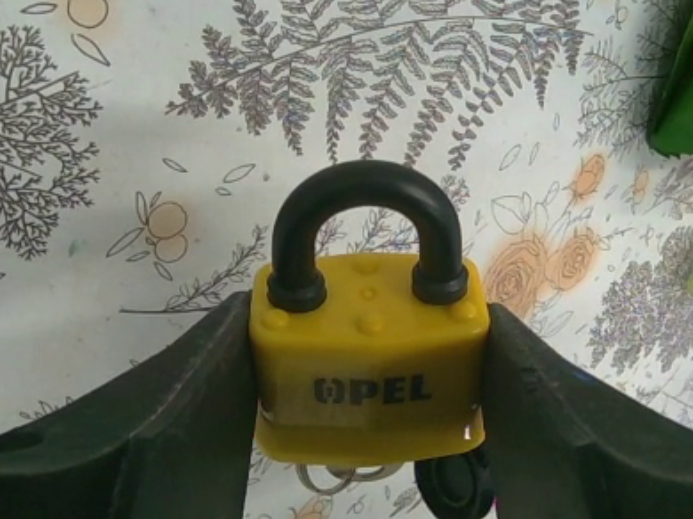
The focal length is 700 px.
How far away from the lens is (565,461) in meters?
0.074

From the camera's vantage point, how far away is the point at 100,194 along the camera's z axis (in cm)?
16.1

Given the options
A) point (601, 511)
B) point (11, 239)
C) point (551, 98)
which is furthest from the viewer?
point (551, 98)

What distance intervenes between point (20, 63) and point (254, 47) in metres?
0.053

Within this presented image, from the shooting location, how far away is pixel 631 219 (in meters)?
0.319

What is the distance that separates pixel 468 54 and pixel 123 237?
4.63 inches

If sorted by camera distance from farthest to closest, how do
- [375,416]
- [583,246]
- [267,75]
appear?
[583,246]
[267,75]
[375,416]

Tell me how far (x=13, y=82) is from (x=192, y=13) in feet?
0.135

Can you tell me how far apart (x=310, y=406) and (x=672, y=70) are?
0.223 metres

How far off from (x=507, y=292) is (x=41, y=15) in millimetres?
196

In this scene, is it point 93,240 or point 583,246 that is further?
point 583,246

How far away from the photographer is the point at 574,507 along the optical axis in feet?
0.235

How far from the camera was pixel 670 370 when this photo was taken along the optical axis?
421 mm

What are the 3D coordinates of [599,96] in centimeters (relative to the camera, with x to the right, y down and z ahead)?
(9.9, -6.3, 26.5)

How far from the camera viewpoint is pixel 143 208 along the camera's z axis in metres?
0.168

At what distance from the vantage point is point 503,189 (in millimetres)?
251

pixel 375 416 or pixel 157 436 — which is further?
pixel 375 416

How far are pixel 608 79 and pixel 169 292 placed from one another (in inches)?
7.38

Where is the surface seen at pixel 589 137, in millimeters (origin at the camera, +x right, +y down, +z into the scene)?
(97, -48, 272)

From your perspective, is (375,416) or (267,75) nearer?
(375,416)

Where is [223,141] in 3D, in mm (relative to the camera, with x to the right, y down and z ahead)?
(-31, -29, 174)

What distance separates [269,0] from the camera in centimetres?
16.7

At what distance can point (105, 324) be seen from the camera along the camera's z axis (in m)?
0.174
